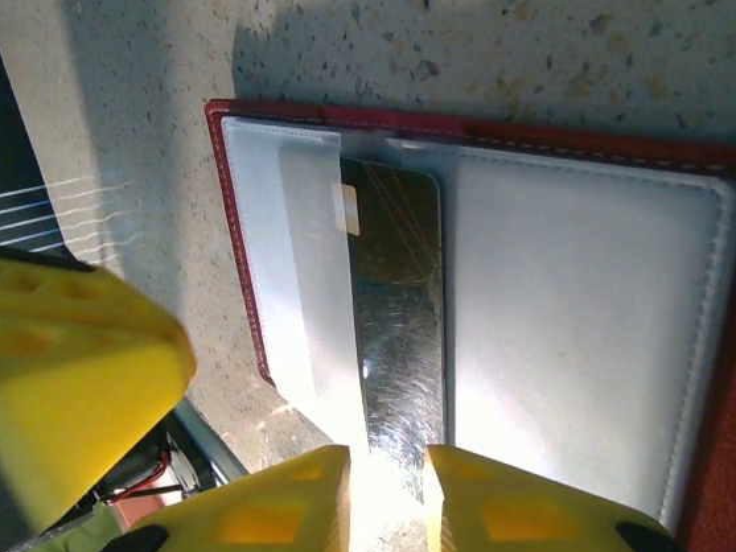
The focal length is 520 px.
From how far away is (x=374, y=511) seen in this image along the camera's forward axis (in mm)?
179

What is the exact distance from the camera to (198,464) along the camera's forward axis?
0.37m

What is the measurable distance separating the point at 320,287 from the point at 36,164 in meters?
0.59

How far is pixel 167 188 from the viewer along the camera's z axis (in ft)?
0.78

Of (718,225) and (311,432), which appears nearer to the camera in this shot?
(718,225)

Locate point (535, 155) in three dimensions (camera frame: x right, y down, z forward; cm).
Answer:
(2.5, -1.8, 7.8)

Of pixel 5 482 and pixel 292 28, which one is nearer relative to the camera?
pixel 5 482

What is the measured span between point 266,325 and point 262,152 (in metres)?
0.07

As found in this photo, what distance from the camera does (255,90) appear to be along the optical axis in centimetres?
14.7

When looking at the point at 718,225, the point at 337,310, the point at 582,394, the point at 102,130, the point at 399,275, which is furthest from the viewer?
the point at 102,130

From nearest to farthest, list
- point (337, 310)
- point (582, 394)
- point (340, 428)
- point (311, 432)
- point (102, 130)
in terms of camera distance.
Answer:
point (582, 394) < point (337, 310) < point (340, 428) < point (311, 432) < point (102, 130)

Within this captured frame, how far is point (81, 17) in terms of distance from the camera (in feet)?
0.83

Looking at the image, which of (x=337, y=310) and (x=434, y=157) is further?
(x=337, y=310)

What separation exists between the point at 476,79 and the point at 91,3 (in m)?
0.22

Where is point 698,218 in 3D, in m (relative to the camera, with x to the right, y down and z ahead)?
(0.041, -0.007, 0.062)

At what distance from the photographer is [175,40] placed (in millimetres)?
177

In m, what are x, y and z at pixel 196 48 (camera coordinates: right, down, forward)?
(-0.055, -0.073, 0.167)

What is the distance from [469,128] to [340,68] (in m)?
0.04

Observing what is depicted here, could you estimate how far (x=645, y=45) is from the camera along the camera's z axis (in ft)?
0.22

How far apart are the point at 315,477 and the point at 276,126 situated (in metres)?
0.09

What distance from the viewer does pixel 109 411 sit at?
105 mm

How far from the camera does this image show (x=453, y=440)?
0.382 feet

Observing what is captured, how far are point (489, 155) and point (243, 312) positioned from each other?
0.496 feet
